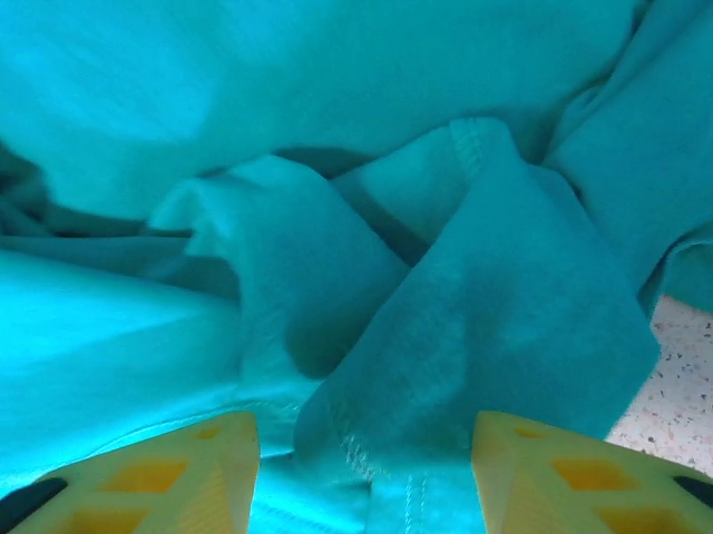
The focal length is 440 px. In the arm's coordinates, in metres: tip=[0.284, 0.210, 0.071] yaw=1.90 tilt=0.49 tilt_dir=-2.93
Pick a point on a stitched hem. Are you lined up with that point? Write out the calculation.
Stitched hem: pixel (474, 139)
Going straight down, the gripper lands at: (364, 433)
Error right in the picture ~ 0.032 m
Error up in the picture ~ 0.072 m
Picture right, in the arm's axes = (cos(yaw), sin(yaw)) = (cos(1.90), sin(1.90)) = (-0.323, 0.946)
Picture up, in the arm's axes = (-sin(yaw), cos(yaw)) = (-0.946, -0.323)
Move = error right * picture right + error up * picture up = 0.032 * (-0.323, 0.946) + 0.072 * (-0.946, -0.323) = (-0.078, 0.007) m
Goal = tip + move = (0.284, 0.210) + (-0.078, 0.007) = (0.206, 0.217) m
Length of the move = sqrt((-0.078)**2 + 0.007**2) = 0.078 m
Lined up (within 0.02 m)? 0.078 >= 0.02, so no
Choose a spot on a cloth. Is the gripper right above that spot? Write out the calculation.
Cloth: pixel (334, 111)
Going straight down, the gripper lands at: (364, 433)
Error right in the picture ~ -0.006 m
Error up in the picture ~ 0.082 m
Picture right, in the arm's axes = (cos(yaw), sin(yaw)) = (cos(1.90), sin(1.90)) = (-0.323, 0.946)
Picture up, in the arm's axes = (-sin(yaw), cos(yaw)) = (-0.946, -0.323)
Move = error right * picture right + error up * picture up = -0.006 * (-0.323, 0.946) + 0.082 * (-0.946, -0.323) = (-0.076, -0.032) m
Goal = tip + move = (0.284, 0.210) + (-0.076, -0.032) = (0.208, 0.178) m
Length of the move = sqrt((-0.076)**2 + (-0.032)**2) = 0.082 m
Lined up (within 0.02 m)? 0.082 >= 0.02, so no
